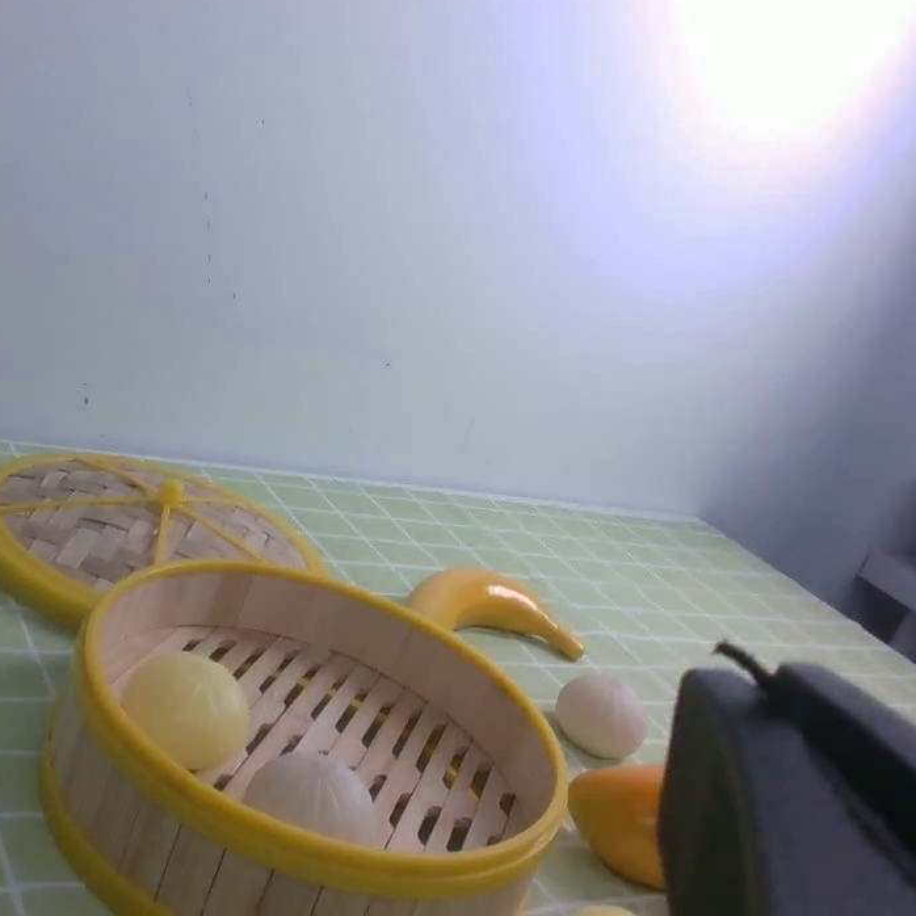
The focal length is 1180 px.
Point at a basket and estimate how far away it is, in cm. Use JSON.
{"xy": [76, 719], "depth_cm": 46.9}
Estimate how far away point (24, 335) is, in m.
0.794
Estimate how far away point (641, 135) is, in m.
0.953
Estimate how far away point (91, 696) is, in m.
0.458
